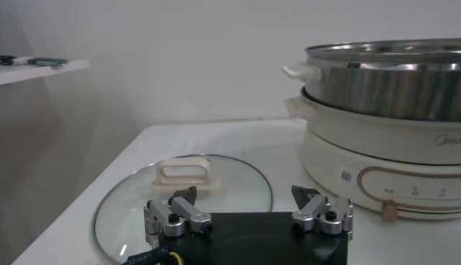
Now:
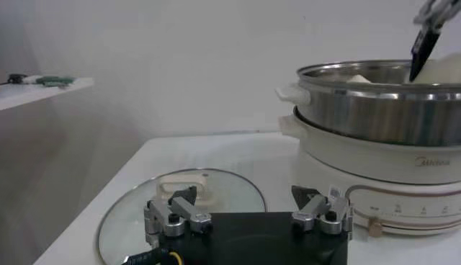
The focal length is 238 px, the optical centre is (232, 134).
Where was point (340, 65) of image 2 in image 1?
[350, 45]
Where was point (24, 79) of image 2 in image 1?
[14, 60]
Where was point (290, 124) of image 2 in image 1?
[298, 105]
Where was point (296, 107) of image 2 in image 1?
[304, 88]
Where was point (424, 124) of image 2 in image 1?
[449, 97]
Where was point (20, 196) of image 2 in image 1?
[16, 185]
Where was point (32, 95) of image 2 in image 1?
[22, 73]
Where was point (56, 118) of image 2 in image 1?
[51, 105]
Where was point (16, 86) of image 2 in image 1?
[6, 66]
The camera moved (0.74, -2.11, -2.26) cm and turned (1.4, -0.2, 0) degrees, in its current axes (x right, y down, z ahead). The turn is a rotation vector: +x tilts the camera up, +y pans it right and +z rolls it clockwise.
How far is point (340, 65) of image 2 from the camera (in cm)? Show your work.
Match in image 1: (350, 45)
Lens distortion: small
Corrected for the turn = (350, 45) rotated by (-1.4, 0.2, 0) degrees = (350, 51)
Parallax in y = 51 - 65 = -14 px
Pixels from centre = 51 - 134 = -83 px
Depth = (focal length * move down - pixels from centre * move ahead) / parallax = (238 * (-2.11) - (-83) * (-2.26)) / (-14) = (-502.18 - 187.58) / (-14) = -689.76 / (-14) = 49.3 cm
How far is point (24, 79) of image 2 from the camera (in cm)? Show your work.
Match in image 1: (14, 60)
Lens distortion: small
Corrected for the turn = (14, 60) rotated by (-1.4, 0.2, 0) degrees = (17, 67)
Parallax in y = 67 - 79 = -12 px
Pixels from centre = 67 - 134 = -67 px
Depth = (focal length * move down - pixels from centre * move ahead) / parallax = (238 * (-2.11) - (-67) * (-2.26)) / (-12) = (-502.18 - 151.42) / (-12) = -653.6 / (-12) = 54.5 cm
